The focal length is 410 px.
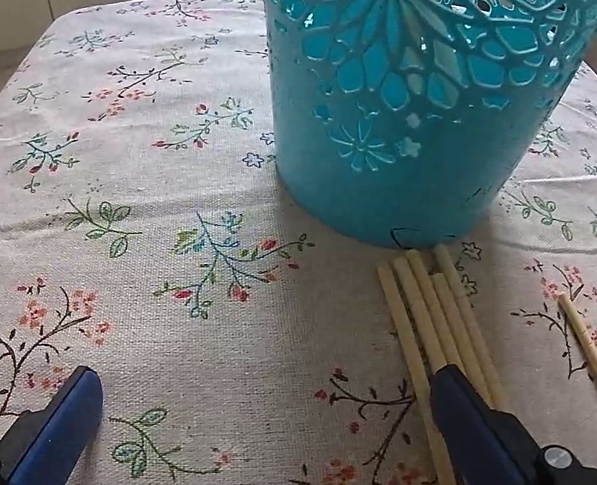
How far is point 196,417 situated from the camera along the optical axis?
11.2 cm

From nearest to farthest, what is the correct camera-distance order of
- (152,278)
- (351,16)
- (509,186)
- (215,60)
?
(351,16)
(152,278)
(509,186)
(215,60)

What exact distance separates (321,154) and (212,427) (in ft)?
0.310

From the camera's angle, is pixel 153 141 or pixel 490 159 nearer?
pixel 490 159

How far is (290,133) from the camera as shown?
0.474ft

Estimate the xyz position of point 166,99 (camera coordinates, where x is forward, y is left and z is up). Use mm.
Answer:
(204, 71, 79)

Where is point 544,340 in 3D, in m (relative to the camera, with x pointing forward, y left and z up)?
(0.138, -0.099, -0.037)

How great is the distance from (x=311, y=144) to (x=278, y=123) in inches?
0.92

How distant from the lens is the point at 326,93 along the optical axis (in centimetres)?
11.6

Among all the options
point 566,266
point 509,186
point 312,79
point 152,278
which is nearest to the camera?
point 312,79

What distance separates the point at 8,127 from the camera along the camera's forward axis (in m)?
0.184

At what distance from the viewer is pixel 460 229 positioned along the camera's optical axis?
15.7 centimetres

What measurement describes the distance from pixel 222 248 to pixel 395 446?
9.2cm

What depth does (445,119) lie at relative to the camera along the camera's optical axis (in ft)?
0.341

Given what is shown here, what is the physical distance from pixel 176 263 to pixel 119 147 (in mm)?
76

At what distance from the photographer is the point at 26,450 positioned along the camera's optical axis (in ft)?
0.214

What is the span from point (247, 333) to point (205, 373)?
0.063ft

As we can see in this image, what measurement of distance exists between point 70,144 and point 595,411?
10.44 inches

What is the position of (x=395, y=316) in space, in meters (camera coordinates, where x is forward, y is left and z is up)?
(0.139, -0.034, -0.026)

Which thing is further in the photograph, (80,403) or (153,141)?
(153,141)

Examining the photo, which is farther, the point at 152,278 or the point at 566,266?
the point at 566,266

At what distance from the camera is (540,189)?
191 mm

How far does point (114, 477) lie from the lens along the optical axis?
0.314ft
